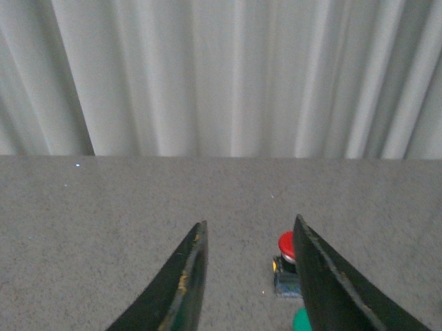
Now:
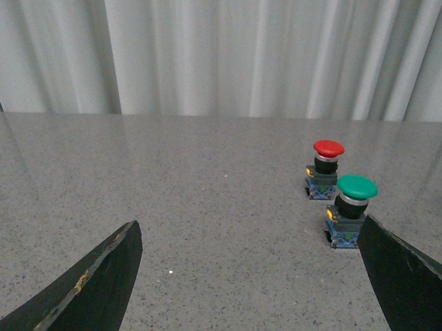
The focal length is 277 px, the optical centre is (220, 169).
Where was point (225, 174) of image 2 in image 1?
hidden
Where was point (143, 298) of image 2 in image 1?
out of view
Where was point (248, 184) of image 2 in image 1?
[210, 270]
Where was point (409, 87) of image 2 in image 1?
[409, 124]
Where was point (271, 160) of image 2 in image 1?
[243, 228]
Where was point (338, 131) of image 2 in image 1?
[328, 177]
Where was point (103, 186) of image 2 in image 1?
[46, 273]
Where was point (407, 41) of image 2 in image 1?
[407, 74]
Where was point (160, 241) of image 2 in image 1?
out of view
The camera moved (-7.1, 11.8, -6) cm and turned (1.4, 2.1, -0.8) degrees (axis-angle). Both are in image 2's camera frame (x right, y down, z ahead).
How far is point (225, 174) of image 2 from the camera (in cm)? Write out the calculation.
In image 1: hidden, so can't triangulate
Depth by eye ≈ 44.1 cm
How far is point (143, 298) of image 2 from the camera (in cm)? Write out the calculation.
In image 1: out of view, so can't triangulate
Depth by eye ≈ 24.7 cm
